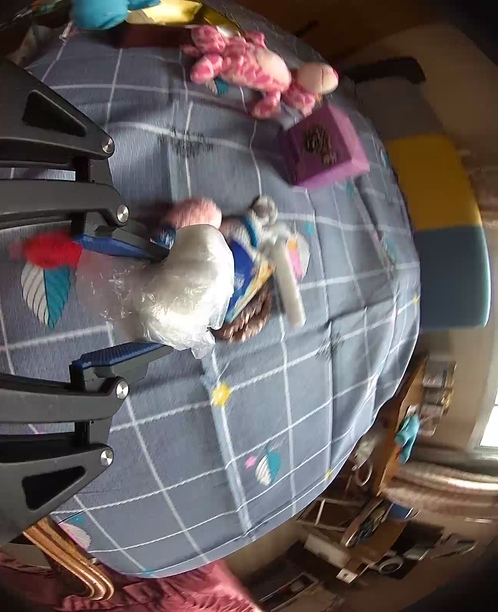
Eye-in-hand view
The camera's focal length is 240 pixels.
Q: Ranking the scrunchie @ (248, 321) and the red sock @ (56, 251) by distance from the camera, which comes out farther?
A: The scrunchie
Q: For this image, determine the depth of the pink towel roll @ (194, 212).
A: Approximately 20.2 centimetres
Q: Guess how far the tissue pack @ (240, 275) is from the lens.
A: Approximately 21.7 centimetres
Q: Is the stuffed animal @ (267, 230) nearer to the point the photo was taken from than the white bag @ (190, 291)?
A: No
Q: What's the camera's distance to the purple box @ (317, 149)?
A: Approximately 26.5 centimetres
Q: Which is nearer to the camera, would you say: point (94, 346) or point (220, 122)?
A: Point (94, 346)
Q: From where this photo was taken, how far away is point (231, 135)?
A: Approximately 26.9 centimetres
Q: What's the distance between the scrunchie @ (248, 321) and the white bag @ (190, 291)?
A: Approximately 17.5 centimetres
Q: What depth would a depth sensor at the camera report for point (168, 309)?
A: Approximately 9.4 centimetres
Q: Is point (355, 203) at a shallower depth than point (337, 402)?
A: No
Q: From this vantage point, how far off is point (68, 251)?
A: Approximately 14.3 centimetres
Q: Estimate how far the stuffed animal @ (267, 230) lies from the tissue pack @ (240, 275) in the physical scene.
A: Approximately 7.8 centimetres
